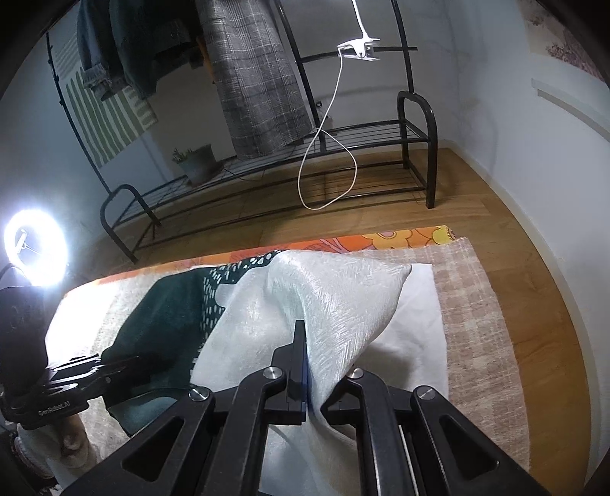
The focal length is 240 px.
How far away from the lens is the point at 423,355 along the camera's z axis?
0.143 meters

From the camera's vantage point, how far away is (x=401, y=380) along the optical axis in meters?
0.136

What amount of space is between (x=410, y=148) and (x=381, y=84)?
1.124 ft

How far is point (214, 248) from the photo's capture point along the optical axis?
0.905 metres

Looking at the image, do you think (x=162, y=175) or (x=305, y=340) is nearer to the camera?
(x=305, y=340)

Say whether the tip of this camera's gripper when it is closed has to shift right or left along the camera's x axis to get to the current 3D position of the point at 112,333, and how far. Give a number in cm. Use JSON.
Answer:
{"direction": "left", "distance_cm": 31.6}

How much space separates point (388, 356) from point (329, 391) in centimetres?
9.4

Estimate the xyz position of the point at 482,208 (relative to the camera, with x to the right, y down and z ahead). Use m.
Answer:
(0.641, -0.200, 0.665)

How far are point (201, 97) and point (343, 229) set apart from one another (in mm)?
979

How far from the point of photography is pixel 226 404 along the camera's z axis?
6.6cm

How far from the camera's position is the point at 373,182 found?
884 millimetres

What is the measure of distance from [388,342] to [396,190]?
30.44 inches

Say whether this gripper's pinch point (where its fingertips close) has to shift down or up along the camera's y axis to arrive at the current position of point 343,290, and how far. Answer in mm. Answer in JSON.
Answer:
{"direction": "up", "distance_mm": 23}

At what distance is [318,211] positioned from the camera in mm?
866

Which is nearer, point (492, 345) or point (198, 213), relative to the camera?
point (492, 345)

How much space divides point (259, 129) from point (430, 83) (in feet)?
2.964

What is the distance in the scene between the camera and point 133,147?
1.049m

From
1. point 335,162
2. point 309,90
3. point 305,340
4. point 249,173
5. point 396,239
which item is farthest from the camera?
point 335,162

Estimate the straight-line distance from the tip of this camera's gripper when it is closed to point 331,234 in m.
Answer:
0.663

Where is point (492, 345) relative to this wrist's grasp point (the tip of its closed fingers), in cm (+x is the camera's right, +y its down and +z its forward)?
(16.6, 3.7, 2.5)

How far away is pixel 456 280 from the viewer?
215 millimetres

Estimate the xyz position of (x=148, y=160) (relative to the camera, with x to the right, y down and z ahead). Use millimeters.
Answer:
(-983, -644, 1133)

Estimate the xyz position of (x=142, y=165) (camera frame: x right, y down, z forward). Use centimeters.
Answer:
(-104.6, -63.1, 115.0)

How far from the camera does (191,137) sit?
106.1cm

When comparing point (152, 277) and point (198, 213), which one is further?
point (198, 213)

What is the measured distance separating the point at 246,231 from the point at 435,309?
0.832 meters

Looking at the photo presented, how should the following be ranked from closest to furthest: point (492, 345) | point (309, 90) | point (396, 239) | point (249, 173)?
point (492, 345)
point (396, 239)
point (309, 90)
point (249, 173)
